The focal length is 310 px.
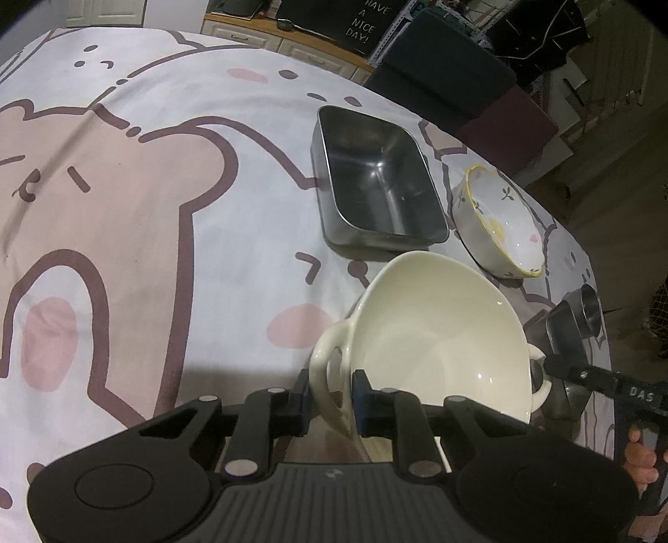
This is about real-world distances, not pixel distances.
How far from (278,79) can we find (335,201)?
0.219m

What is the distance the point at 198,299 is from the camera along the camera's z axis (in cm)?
18.3

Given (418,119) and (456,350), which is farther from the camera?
(418,119)

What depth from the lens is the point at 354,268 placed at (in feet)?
0.794

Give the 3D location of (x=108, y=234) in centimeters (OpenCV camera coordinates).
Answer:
(-15.1, -4.8, 16.6)

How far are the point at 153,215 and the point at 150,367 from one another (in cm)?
10.4

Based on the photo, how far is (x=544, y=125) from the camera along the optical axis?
1362 millimetres

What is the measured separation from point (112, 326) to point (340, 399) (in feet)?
0.460

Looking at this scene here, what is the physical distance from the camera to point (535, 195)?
213.4cm

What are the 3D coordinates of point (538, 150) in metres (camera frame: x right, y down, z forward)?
(1.377, -1.034, 1.563)

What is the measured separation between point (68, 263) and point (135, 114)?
0.154m

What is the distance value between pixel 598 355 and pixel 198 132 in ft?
2.352

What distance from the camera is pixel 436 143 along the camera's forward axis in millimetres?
373

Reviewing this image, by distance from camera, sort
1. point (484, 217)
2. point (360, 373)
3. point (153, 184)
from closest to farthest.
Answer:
point (360, 373) < point (153, 184) < point (484, 217)

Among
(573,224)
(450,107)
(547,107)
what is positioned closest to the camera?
(450,107)

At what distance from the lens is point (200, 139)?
220 mm

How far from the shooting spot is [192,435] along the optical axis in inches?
2.78

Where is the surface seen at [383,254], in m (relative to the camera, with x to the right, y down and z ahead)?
(0.043, -0.043, 0.261)

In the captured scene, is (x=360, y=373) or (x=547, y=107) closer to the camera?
(x=360, y=373)

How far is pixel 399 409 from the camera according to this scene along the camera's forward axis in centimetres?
9.1

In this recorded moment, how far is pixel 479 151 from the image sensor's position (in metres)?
1.628

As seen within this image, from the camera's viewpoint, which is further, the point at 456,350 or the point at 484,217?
the point at 484,217

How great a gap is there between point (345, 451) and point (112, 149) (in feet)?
0.956
